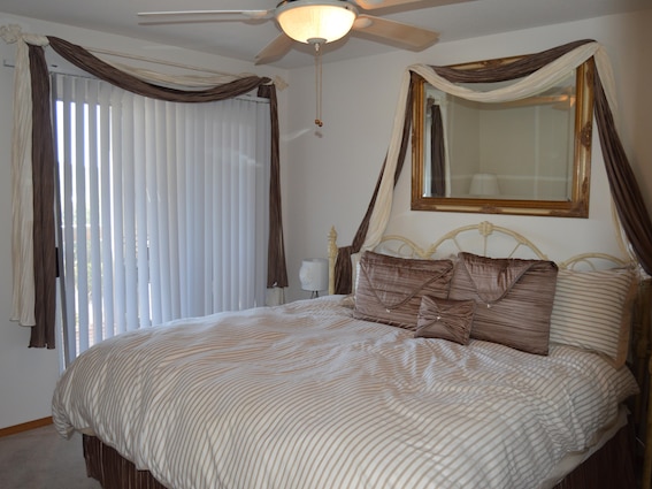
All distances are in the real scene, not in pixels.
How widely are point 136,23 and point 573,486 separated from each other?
3.54m

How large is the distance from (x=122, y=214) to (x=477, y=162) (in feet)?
8.13

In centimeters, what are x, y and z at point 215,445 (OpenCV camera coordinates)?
(-40, 73, 205)

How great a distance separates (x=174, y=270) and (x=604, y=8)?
129 inches

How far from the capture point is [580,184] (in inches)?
135

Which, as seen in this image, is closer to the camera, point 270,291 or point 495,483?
point 495,483

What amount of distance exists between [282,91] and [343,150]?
86cm

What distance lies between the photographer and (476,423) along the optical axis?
196 centimetres

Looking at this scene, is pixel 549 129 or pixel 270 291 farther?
pixel 270 291

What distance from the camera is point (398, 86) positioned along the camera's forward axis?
4.21 metres

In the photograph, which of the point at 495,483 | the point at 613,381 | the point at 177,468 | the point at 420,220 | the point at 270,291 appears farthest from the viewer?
the point at 270,291

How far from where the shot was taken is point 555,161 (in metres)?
3.51

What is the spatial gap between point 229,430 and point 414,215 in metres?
2.53

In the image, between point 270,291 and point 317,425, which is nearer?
point 317,425

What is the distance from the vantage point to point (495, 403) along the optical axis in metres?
2.13

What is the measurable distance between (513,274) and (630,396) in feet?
2.83

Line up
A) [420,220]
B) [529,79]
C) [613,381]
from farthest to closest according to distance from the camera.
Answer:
[420,220]
[529,79]
[613,381]

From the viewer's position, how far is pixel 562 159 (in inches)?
137

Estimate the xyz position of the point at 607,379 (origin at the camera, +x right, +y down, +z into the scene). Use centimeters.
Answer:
(132, 63, 267)

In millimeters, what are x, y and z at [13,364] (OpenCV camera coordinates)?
(-2016, 770, 3590)

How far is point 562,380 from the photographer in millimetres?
2482

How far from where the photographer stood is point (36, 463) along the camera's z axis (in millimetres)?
3223

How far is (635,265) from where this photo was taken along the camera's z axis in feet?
10.4
